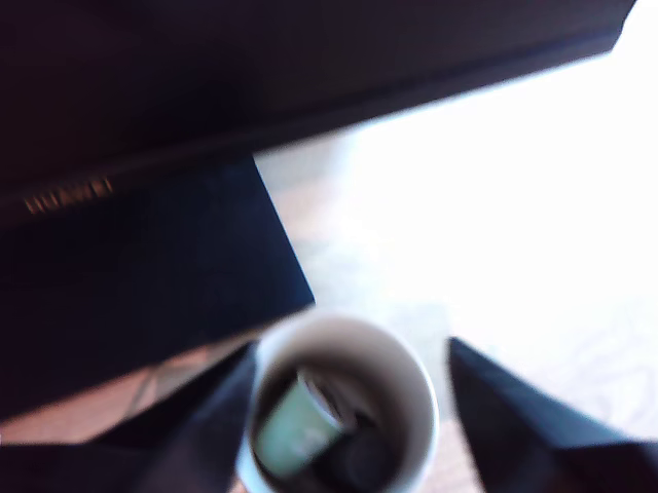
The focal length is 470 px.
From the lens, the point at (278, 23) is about fifteen centimetres away.
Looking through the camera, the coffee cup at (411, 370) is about nineteen centimetres away.
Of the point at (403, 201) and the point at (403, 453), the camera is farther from the point at (403, 201).
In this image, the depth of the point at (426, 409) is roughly nineteen centimetres.
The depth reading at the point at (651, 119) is thirty-eight centimetres.
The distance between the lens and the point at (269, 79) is seventeen centimetres.
